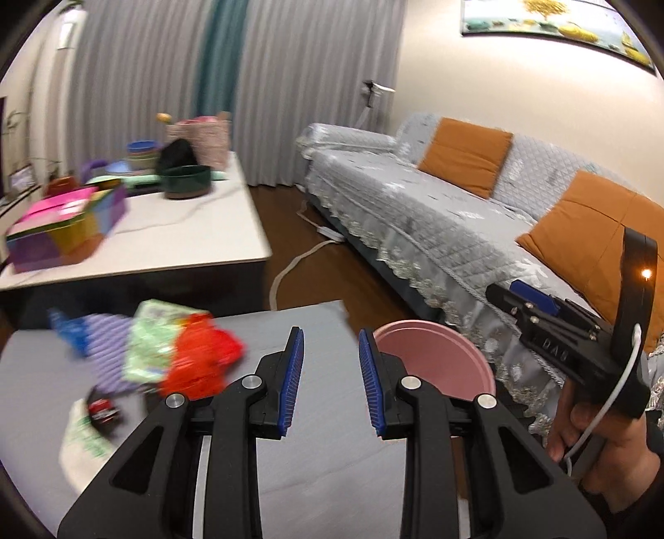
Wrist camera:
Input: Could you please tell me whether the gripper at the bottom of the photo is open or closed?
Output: It is open.
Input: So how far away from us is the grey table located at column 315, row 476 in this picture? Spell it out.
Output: twenty centimetres
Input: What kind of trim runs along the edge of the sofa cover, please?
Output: A scalloped, lace-like trim.
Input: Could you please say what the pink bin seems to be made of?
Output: It seems to be made of plastic.
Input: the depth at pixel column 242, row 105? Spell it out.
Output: one hundred sixty-four centimetres
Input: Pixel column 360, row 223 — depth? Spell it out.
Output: one hundred nine centimetres
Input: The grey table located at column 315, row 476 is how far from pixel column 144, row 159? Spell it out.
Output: eighty-nine centimetres
